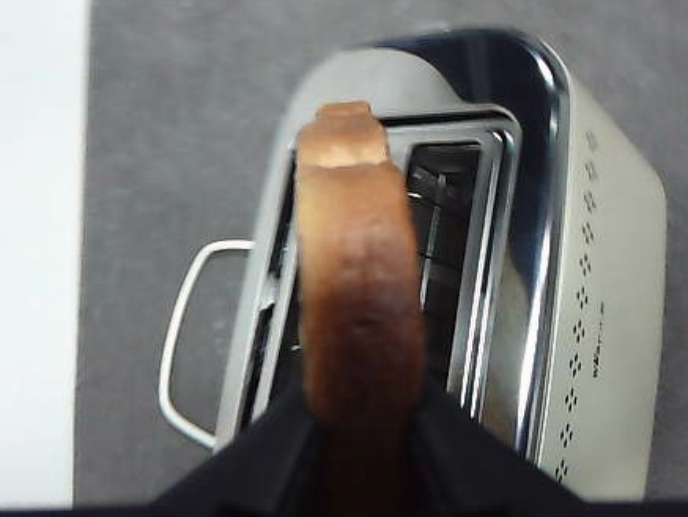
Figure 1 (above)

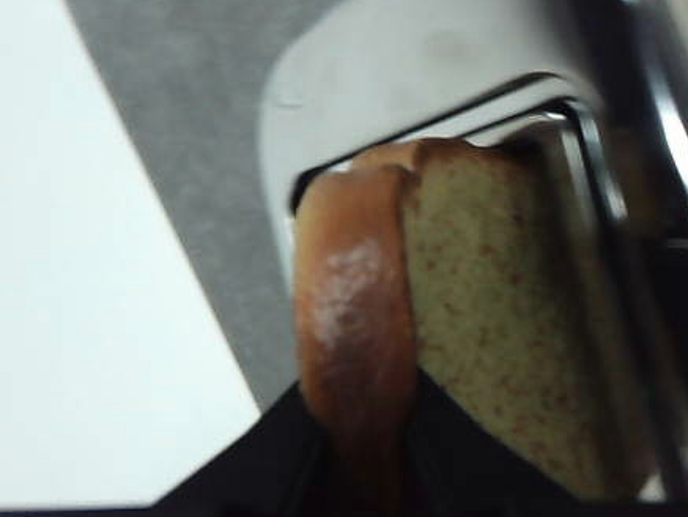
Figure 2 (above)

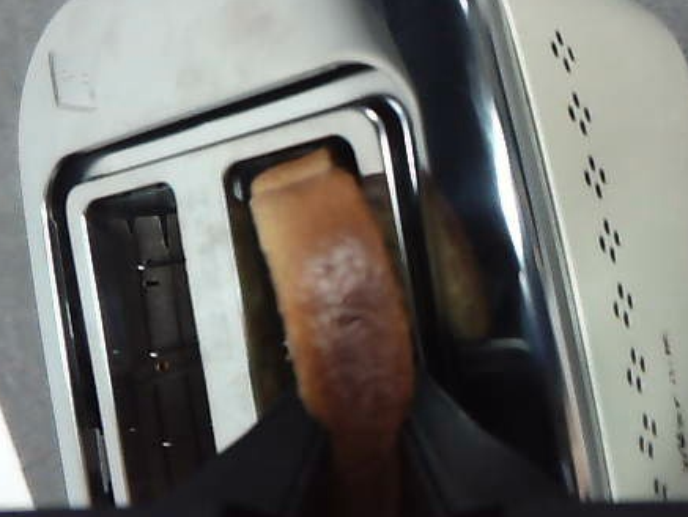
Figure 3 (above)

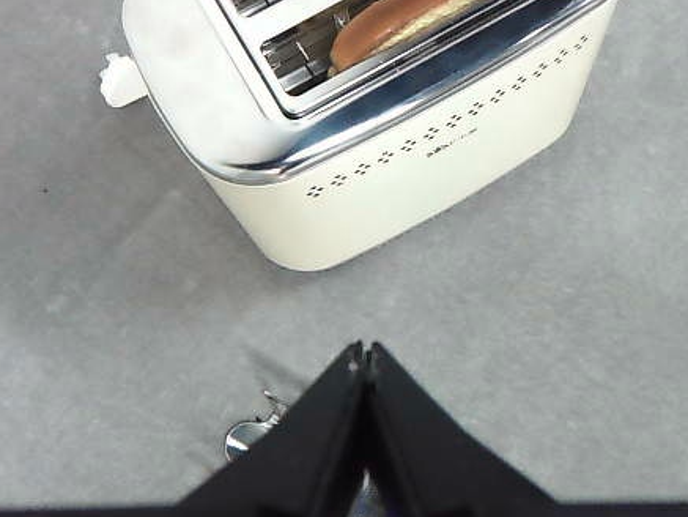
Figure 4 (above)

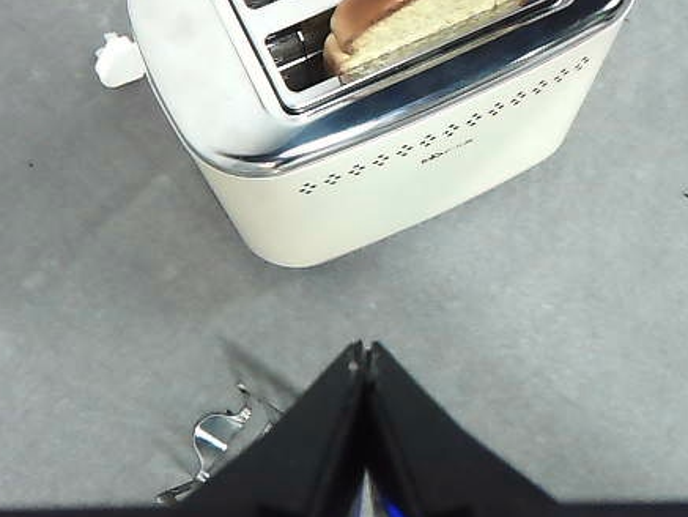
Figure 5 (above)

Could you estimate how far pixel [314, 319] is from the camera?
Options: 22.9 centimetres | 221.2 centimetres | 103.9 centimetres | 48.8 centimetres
48.8 centimetres
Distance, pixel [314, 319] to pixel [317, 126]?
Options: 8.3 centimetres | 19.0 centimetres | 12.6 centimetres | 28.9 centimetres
19.0 centimetres
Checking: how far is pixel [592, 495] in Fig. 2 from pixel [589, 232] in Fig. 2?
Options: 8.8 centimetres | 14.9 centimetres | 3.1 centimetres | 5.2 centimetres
8.8 centimetres
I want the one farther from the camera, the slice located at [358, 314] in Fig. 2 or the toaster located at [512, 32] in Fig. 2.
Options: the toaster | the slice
the toaster
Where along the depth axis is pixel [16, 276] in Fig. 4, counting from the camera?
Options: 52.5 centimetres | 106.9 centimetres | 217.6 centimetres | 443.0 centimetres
52.5 centimetres
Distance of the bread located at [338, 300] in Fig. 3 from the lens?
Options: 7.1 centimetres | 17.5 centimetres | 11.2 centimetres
11.2 centimetres
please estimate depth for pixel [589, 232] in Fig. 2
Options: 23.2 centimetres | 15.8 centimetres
15.8 centimetres
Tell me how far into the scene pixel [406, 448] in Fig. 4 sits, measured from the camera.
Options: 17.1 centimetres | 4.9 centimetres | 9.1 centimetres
9.1 centimetres
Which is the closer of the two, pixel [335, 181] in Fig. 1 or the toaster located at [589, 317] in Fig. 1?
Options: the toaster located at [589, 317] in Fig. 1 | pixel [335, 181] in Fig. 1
pixel [335, 181] in Fig. 1
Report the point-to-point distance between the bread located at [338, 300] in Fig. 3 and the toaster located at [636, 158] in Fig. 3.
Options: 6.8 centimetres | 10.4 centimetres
10.4 centimetres
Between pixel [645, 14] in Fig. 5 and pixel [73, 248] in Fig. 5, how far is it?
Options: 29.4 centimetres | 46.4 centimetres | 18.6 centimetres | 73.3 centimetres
46.4 centimetres
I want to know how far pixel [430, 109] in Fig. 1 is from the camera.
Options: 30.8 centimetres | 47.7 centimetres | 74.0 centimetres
30.8 centimetres
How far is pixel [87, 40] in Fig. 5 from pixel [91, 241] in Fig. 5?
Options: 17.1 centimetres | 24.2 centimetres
17.1 centimetres
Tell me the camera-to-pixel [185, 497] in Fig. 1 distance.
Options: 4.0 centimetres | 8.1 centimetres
8.1 centimetres
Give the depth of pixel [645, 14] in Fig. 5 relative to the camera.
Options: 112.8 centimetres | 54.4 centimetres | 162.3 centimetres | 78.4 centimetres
54.4 centimetres
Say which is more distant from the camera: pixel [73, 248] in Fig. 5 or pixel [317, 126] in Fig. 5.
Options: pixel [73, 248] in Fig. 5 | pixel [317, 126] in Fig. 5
pixel [73, 248] in Fig. 5
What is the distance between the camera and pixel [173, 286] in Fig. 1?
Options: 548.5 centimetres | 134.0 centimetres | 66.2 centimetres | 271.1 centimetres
66.2 centimetres
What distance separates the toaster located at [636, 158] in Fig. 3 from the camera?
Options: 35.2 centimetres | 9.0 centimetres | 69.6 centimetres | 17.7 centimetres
17.7 centimetres
